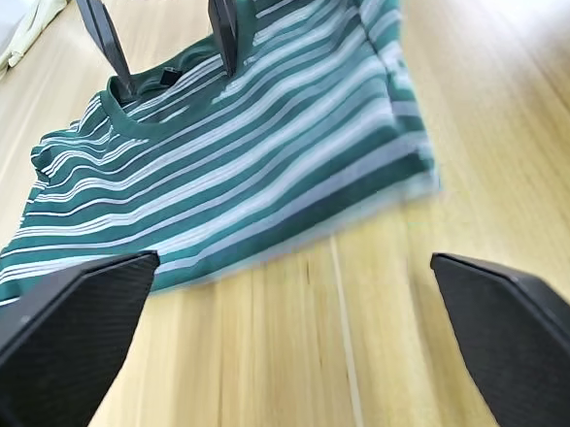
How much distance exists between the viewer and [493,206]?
4.32 inches

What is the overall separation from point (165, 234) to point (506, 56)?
0.20m

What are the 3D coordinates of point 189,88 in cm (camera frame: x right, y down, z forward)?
(-7.7, -10.0, 24.3)

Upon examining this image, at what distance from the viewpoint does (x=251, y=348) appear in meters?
0.13

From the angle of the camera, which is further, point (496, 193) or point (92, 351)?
point (496, 193)

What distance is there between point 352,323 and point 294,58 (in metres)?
0.17

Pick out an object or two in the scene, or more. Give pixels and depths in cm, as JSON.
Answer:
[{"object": "shirt", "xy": [234, 169], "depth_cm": 18.3}]

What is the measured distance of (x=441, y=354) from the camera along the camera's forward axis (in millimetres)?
97

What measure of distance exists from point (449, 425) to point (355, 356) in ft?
0.11

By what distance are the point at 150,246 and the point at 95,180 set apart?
0.10 m

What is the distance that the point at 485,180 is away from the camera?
11.5cm

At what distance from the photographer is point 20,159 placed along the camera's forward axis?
353 mm

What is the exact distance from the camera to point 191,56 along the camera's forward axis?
25.9cm

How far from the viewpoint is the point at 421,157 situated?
0.12 meters

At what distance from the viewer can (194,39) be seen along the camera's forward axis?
277 mm

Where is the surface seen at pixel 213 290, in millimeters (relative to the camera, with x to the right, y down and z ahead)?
(-37, 40, 151)

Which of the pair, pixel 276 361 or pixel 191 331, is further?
pixel 191 331

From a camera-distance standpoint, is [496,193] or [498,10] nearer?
[496,193]
